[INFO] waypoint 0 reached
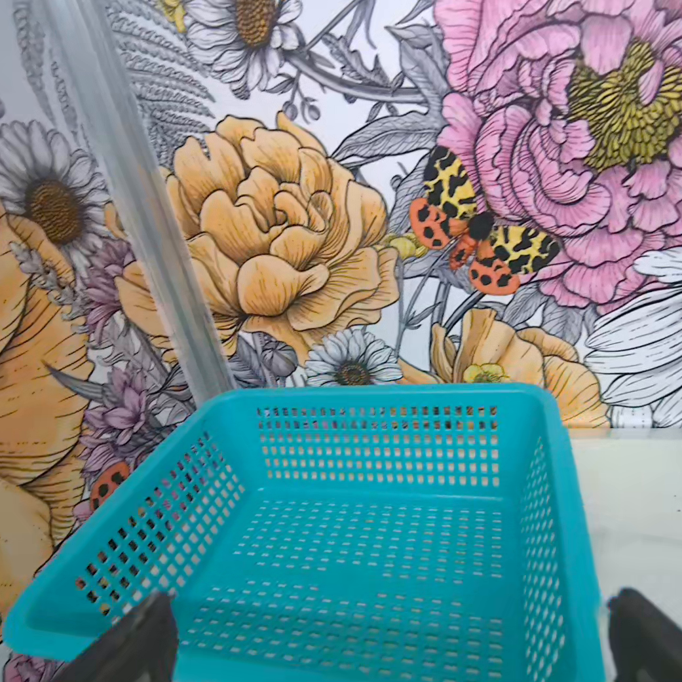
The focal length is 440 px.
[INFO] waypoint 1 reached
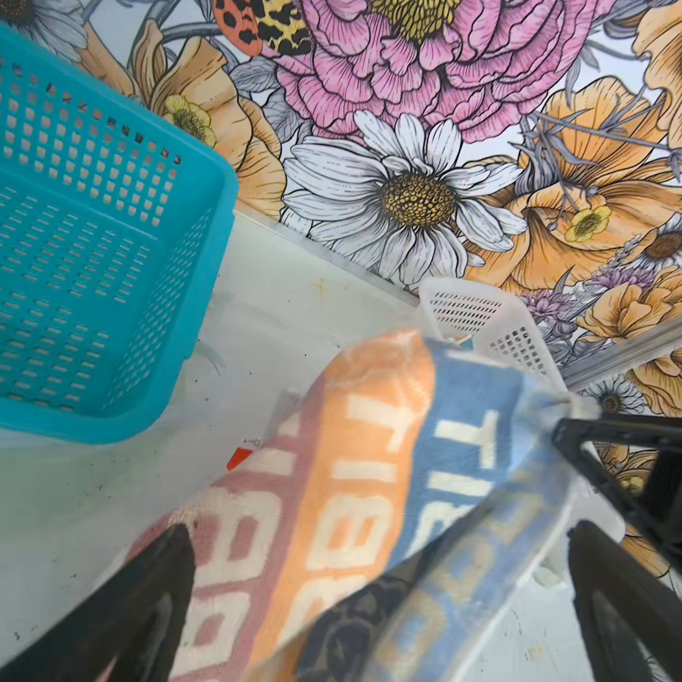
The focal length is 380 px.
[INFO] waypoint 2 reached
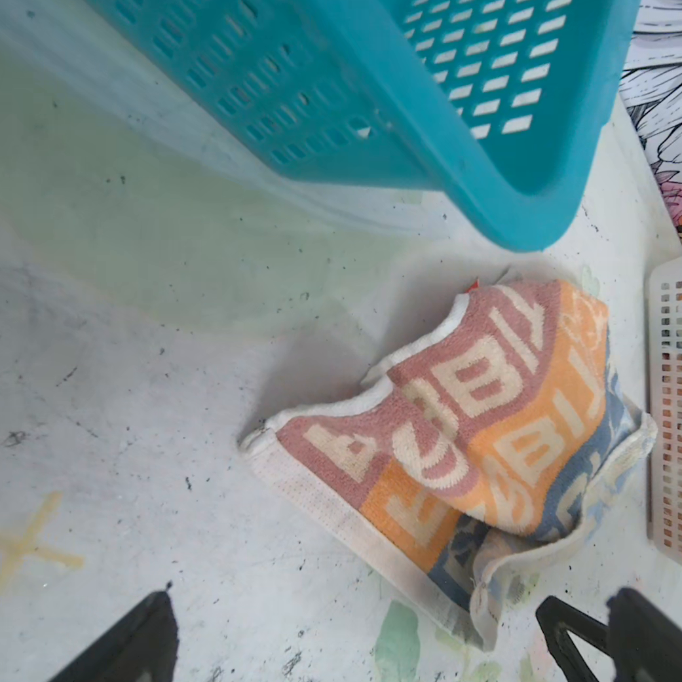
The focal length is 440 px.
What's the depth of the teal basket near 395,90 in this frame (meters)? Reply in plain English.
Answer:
0.078 m or so.
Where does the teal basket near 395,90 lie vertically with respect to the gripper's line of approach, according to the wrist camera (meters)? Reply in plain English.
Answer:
Shift 0.093 m up to line up.
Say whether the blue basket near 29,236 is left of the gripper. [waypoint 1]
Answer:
Yep.
